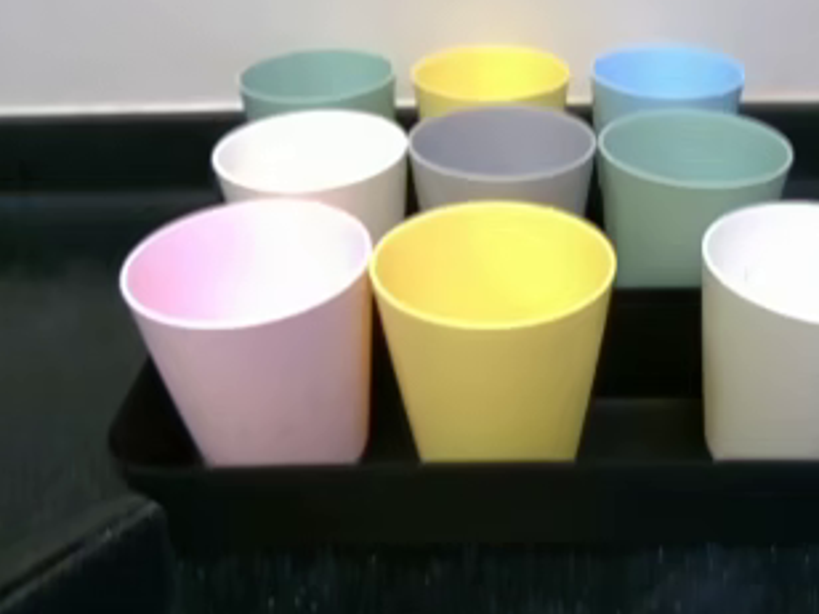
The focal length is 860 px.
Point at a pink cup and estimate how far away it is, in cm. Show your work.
Pixel: (243, 275)
Endpoints: (245, 203), (245, 463)
Apparent size = 463 - 203 = 260 px
Physical size ≈ 8.5 cm
Depth = focal length × physical size / apparent size = 860 × 8.5 / 260 = 28.1 cm
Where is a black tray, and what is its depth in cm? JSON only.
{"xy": [644, 493], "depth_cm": 26.5}
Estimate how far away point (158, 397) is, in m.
0.286
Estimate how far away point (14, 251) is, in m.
0.439
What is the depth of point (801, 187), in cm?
49.5
